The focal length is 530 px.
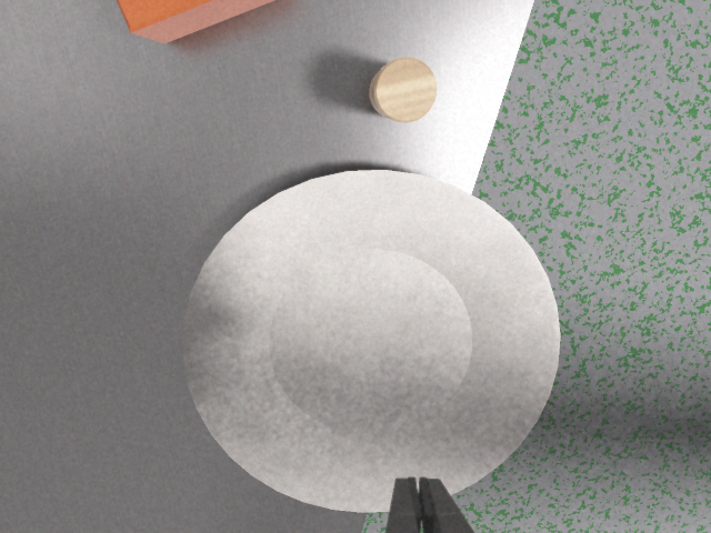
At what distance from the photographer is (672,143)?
0.251 m

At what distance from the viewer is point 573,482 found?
1.008 feet

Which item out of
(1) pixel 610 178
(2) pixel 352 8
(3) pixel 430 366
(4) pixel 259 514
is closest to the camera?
(2) pixel 352 8

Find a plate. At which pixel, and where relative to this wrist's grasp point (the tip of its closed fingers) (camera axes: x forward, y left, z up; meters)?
(370, 339), offset (0.127, 0.009, 0.023)

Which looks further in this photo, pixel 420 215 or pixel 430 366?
pixel 430 366

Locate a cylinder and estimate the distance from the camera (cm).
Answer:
(403,90), 19.5 cm

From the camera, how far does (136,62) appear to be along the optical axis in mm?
237

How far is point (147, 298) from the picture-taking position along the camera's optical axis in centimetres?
27.0

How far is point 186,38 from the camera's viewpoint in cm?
23.4

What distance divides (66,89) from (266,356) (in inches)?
6.13

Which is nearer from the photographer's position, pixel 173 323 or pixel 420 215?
pixel 420 215

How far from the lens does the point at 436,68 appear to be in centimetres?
24.0

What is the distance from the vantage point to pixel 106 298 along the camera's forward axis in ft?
0.886

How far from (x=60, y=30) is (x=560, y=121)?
0.226 meters

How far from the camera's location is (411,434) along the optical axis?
0.289m

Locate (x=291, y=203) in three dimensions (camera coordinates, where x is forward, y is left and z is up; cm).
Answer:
(24.0, 2.9, 2.8)

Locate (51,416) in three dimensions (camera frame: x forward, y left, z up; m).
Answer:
(0.290, 0.165, -0.082)

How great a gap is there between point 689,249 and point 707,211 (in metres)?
0.020

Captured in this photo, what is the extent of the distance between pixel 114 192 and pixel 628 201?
0.246 m
